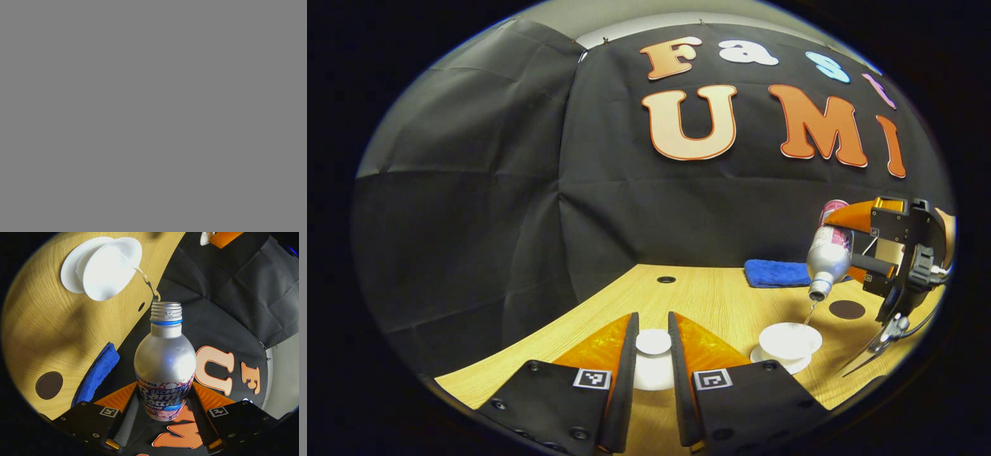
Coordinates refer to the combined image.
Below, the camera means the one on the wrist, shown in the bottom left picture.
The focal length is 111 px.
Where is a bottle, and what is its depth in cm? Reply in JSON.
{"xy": [165, 366], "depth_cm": 8.3}
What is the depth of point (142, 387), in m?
0.098
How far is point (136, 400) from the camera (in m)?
0.103
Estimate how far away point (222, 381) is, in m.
0.531
